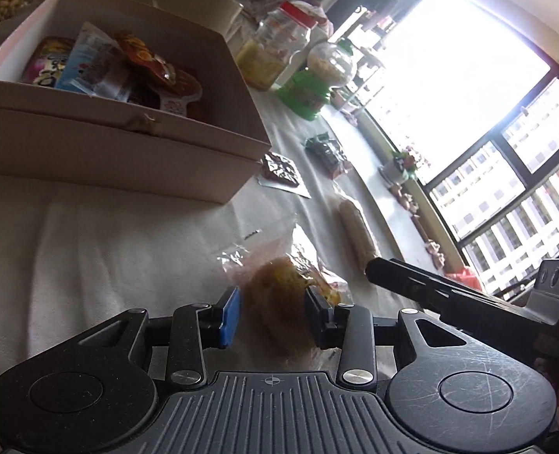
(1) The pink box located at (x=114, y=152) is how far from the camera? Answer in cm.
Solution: 14.6cm
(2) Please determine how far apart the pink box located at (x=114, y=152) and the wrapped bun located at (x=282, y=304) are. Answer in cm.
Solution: 13.0cm
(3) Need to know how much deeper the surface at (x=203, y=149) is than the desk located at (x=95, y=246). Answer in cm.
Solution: 3.1cm
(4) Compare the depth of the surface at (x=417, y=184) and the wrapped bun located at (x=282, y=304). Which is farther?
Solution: The surface at (x=417, y=184)
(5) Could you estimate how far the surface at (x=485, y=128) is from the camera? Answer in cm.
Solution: 218.8cm
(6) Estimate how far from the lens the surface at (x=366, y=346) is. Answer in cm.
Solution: 7.6cm
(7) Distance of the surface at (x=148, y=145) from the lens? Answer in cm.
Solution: 15.3cm
